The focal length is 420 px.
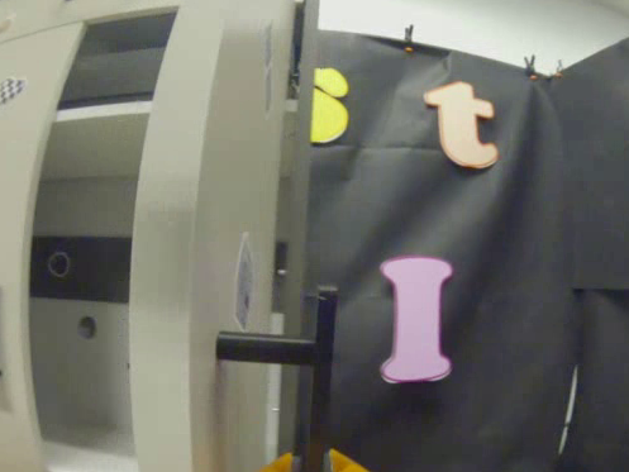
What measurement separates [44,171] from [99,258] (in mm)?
201

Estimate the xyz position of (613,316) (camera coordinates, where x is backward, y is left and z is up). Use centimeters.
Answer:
(-75.2, -70.7, -17.8)

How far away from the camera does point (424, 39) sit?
1031 millimetres

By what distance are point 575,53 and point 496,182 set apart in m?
0.737

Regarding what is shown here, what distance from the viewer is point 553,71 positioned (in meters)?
1.038

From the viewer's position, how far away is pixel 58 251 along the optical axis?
630 millimetres

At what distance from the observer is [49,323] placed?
0.615 meters

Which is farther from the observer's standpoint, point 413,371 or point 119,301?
point 413,371

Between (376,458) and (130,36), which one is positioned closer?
(130,36)

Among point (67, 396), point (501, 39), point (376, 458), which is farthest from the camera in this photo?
point (501, 39)

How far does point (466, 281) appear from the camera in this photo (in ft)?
2.924

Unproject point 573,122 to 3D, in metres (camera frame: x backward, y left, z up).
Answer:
(-0.929, -0.712, 0.394)

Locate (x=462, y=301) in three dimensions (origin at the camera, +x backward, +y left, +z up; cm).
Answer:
(-88.2, -34.3, -16.2)

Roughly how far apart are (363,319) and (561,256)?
0.547m

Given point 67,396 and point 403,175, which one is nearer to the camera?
point 67,396

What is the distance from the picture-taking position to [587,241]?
0.862 m

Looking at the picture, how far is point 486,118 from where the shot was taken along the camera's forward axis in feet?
3.240

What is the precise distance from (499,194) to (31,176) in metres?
0.950

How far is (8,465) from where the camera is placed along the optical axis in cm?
28.5

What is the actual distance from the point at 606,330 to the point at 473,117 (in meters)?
0.690

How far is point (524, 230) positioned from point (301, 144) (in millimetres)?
795

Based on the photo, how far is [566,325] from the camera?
86.9cm

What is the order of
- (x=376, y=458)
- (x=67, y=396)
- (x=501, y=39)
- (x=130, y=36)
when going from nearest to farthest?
(x=130, y=36) → (x=67, y=396) → (x=376, y=458) → (x=501, y=39)
